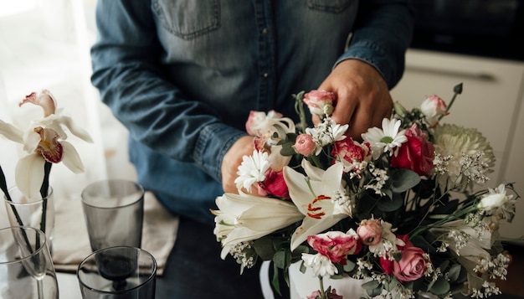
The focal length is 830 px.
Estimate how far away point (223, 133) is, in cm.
115.9
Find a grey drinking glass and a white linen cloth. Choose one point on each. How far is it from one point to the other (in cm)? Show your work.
Grey drinking glass: pixel (114, 213), depth: about 108.7 cm
White linen cloth: pixel (79, 242), depth: about 121.5 cm
Difference across the image: about 9.0 cm
Depth difference = 121.5 - 108.7 = 12.8 cm
Total distance = sqrt(difference across the image^2 + depth difference^2) = sqrt(9.0^2 + 12.8^2) = 15.6 cm
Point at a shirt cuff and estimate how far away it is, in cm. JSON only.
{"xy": [376, 59], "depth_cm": 119.9}
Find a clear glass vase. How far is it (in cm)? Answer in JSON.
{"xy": [32, 212], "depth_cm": 103.0}
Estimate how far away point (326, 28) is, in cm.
129.5
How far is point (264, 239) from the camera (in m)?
0.931
